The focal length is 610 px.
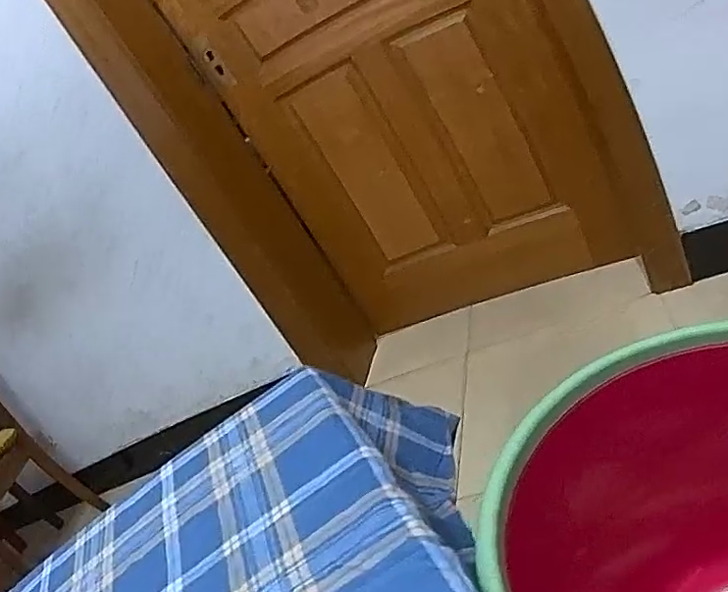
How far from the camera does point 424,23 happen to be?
4.344ft

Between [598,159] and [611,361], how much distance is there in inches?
47.19

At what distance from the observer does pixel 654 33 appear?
1027mm

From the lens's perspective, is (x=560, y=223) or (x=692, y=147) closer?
(x=692, y=147)

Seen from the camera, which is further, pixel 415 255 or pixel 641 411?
pixel 415 255

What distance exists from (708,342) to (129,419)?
5.873 feet

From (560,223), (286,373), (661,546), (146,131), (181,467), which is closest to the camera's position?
(661,546)

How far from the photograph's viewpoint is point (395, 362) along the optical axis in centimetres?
160.4

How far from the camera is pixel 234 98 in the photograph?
1520mm

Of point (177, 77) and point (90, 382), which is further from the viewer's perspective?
point (90, 382)

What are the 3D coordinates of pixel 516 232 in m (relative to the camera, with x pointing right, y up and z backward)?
(0.385, 0.176, -1.521)

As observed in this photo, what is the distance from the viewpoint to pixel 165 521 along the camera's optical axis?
400mm

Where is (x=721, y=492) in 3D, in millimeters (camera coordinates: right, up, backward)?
(243, -118, -339)

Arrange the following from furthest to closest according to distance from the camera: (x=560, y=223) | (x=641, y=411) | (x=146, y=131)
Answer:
(x=560, y=223)
(x=146, y=131)
(x=641, y=411)

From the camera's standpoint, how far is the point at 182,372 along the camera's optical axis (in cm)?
166.2

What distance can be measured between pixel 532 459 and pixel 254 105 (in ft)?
4.64

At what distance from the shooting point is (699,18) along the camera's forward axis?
3.237 feet

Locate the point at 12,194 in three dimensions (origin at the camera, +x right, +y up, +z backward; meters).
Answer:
(-0.951, 0.342, -1.452)

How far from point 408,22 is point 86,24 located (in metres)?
0.73

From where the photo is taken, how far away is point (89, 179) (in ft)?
4.62

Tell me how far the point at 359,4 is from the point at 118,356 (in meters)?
1.16

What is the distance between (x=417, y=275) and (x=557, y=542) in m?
1.36

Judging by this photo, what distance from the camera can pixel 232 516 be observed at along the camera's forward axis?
0.36 meters
